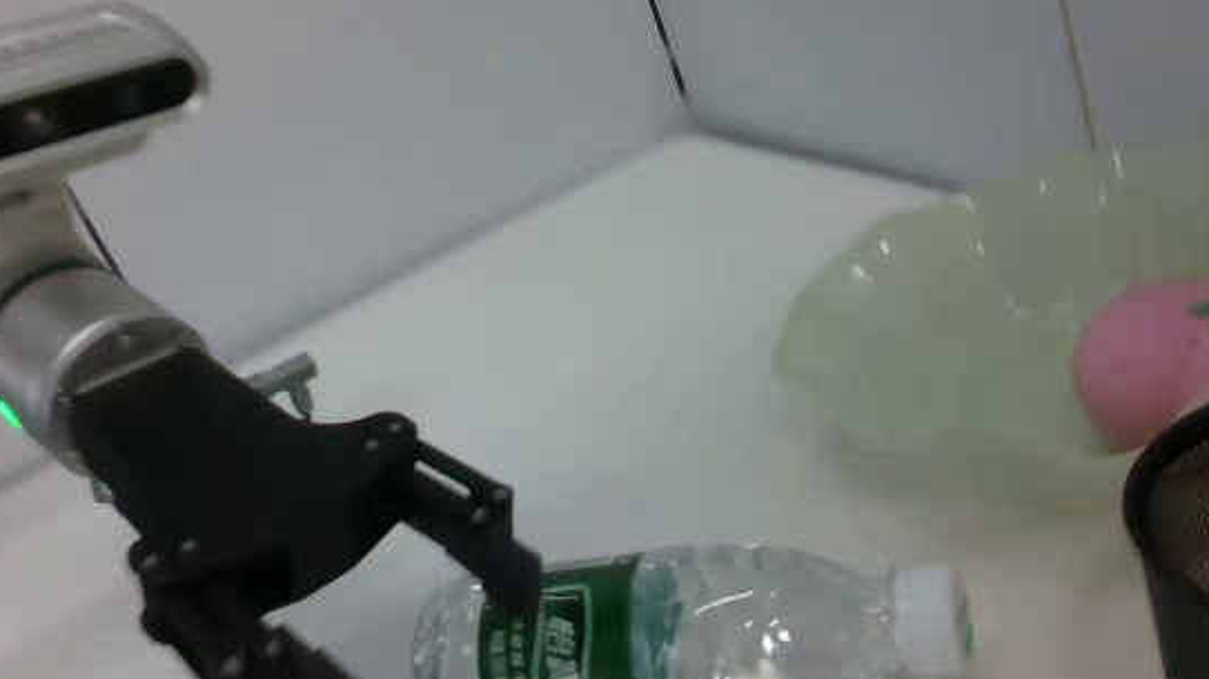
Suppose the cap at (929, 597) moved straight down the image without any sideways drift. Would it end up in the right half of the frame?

Yes

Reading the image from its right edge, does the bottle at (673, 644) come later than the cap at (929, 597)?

Yes

